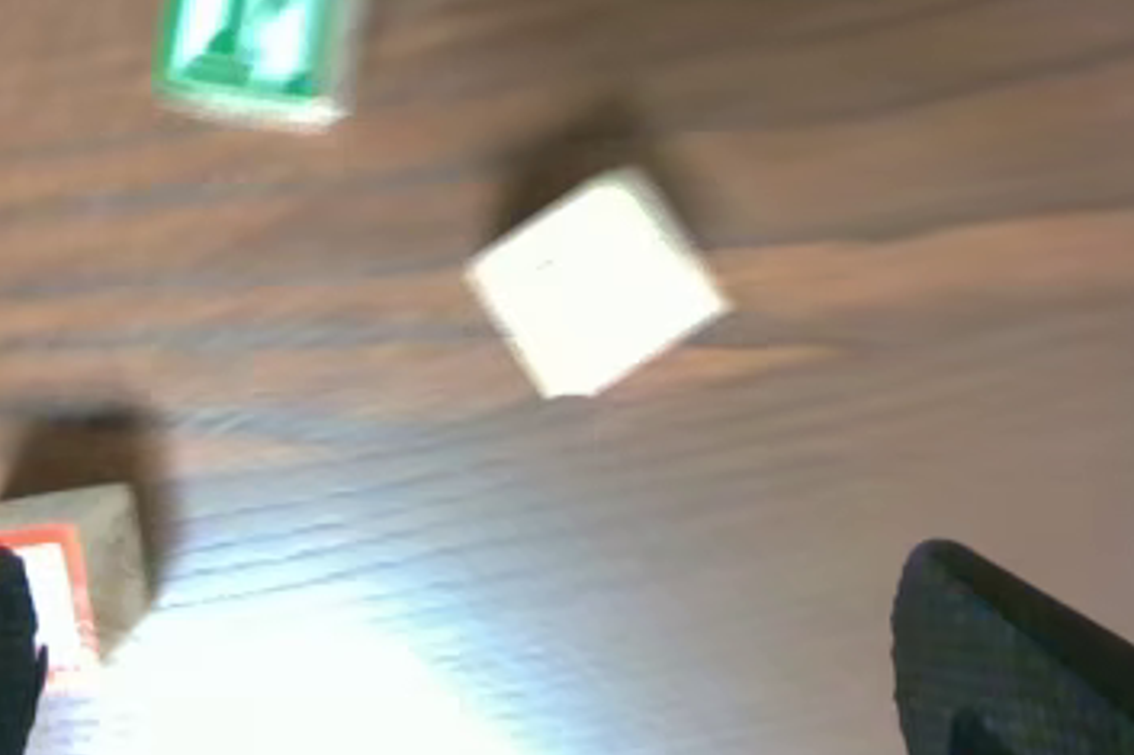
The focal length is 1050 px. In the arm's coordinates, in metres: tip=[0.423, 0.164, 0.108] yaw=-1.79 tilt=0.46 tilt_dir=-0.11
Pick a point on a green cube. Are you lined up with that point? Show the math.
Green cube: pixel (261, 24)
Where the gripper would land: (484, 426)
Error right in the picture ≈ -0.039 m
Error up in the picture ≈ 0.075 m
Picture right, in the arm's axes = (cos(yaw), sin(yaw)) = (cos(-1.79), sin(-1.79)) = (-0.217, -0.976)
Picture up, in the arm's axes = (-sin(yaw), cos(yaw)) = (0.976, -0.217)
Move = error right × picture right + error up × picture up = -0.039 × (-0.217, -0.976) + 0.075 × (0.976, -0.217) = (0.082, 0.022) m
Goal = tip + move = (0.423, 0.164) + (0.082, 0.022) = (0.505, 0.186) m
Length of the move = √(0.082² + 0.022²) = 0.085 m
Lined up (within 0.02 m)? 0.085 ≥ 0.02, so no
